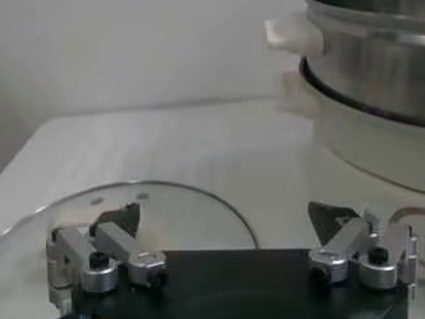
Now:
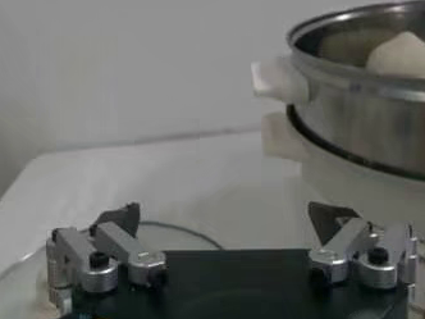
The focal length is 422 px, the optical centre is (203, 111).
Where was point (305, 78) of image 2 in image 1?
[320, 30]
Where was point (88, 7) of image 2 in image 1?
out of view
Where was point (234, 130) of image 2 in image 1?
[245, 97]
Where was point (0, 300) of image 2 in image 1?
[12, 250]
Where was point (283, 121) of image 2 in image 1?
[297, 78]
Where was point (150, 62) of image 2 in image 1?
[162, 26]
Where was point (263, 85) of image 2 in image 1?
[277, 38]
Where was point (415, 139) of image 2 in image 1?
out of view
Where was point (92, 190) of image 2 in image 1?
[102, 152]
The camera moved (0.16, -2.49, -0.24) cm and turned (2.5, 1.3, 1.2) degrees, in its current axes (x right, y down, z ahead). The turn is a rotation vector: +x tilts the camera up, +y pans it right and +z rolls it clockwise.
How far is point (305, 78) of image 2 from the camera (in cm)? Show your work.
Match in image 1: (320, 30)
Lens distortion: small
With the camera's turn undone = (320, 30) rotated by (-2.5, -1.3, -1.2) degrees = (307, 47)
Disparity in y = 47 - 78 = -31 px
Pixels from centre = 47 - 111 = -64 px
Depth = (focal length · move down - pixels from centre · move ahead) / disparity = (422 · (-2.49) - (-64) · (-0.24)) / (-31) = (-1050.78 - 15.36) / (-31) = -1066.14 / (-31) = 34.4 cm
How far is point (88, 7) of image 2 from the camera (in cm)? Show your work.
Match in image 1: out of view, so can't triangulate
Depth by eye ≈ 64.6 cm
